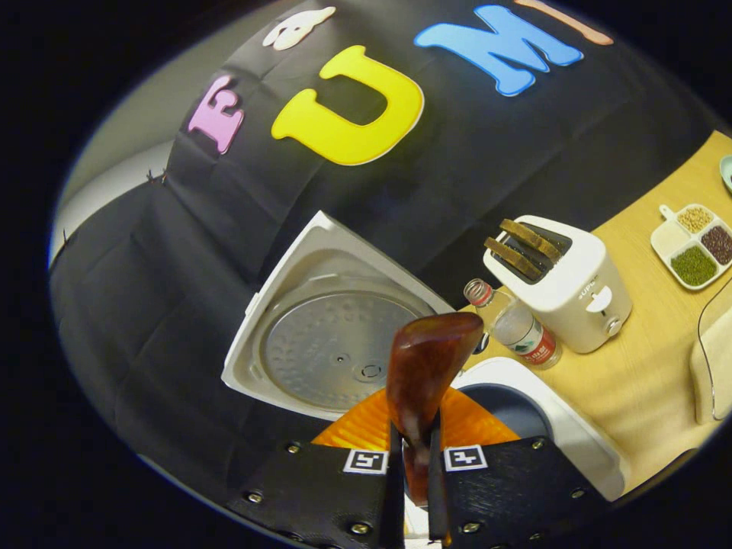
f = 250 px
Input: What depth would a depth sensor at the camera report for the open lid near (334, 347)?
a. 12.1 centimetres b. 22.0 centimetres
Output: b
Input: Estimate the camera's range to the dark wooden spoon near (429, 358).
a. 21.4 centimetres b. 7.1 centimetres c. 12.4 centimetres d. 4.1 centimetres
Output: b
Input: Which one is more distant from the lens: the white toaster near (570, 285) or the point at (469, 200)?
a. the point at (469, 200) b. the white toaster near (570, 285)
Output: a
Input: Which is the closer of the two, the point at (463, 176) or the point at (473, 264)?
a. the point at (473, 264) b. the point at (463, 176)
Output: b
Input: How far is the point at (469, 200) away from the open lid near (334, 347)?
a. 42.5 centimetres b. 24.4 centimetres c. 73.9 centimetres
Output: a
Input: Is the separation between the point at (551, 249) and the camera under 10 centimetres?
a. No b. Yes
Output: a
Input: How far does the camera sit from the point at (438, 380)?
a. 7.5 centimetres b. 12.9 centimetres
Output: a
